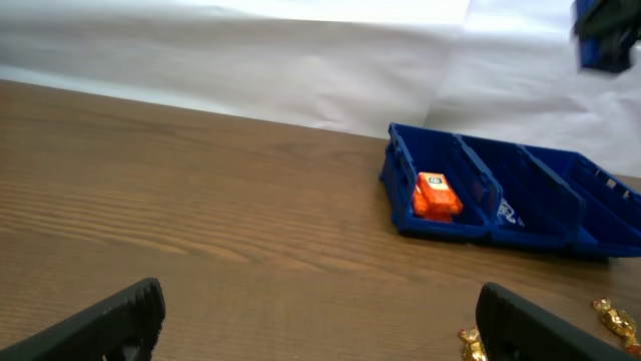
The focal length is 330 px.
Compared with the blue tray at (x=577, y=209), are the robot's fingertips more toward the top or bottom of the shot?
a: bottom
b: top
a: bottom
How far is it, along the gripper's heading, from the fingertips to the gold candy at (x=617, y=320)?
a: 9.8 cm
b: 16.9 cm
b: 16.9 cm
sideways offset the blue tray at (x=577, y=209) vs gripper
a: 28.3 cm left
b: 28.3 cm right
b: 28.3 cm right
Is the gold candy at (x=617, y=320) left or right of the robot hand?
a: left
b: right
b: right
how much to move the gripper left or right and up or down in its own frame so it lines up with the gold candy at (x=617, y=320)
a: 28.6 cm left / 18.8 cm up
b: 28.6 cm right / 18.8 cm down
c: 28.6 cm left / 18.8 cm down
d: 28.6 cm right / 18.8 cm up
b: 28.6 cm right / 18.8 cm down
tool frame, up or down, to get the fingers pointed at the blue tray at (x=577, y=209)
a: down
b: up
a: down
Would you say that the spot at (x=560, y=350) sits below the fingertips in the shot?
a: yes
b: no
a: yes
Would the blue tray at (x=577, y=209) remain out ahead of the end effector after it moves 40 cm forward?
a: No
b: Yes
a: No
